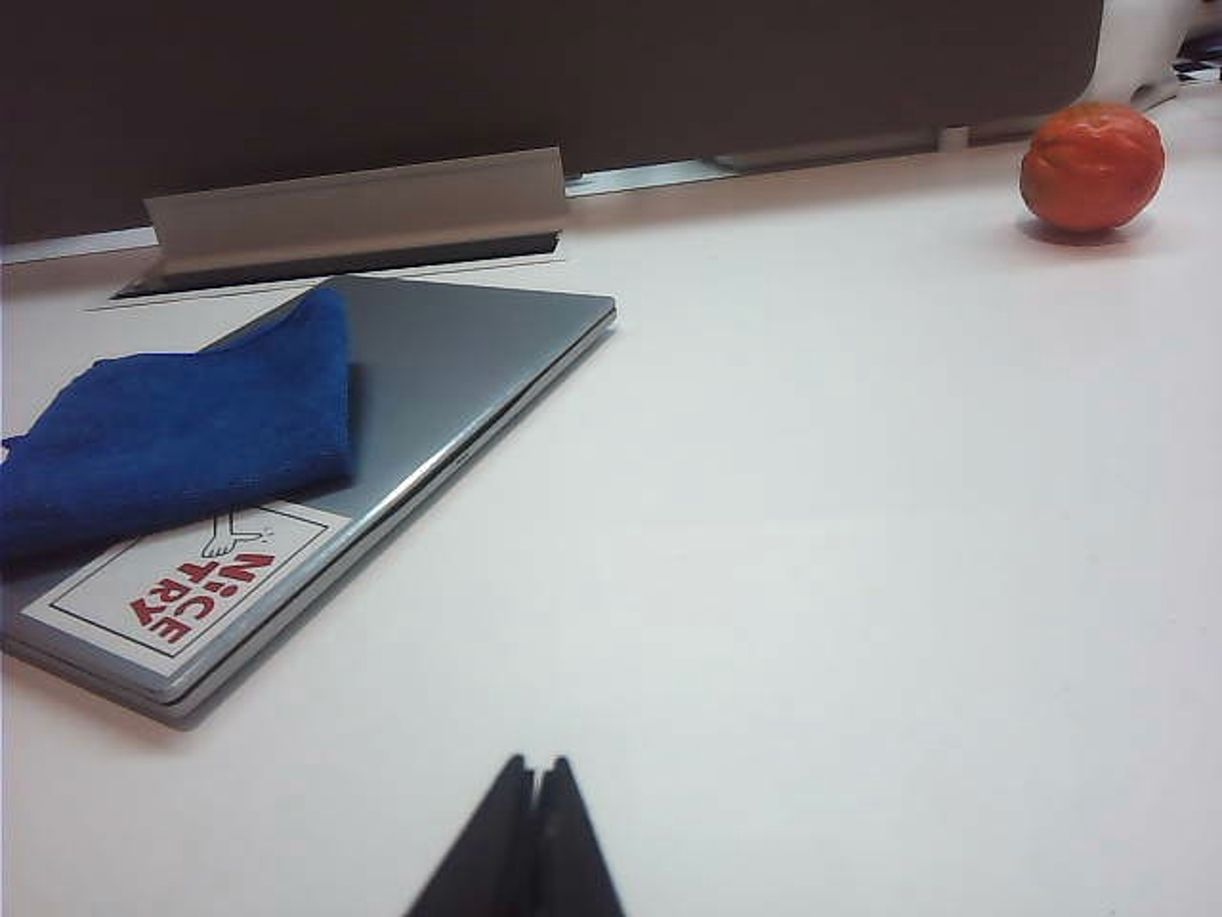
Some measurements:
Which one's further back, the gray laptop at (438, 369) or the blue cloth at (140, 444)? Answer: gray laptop
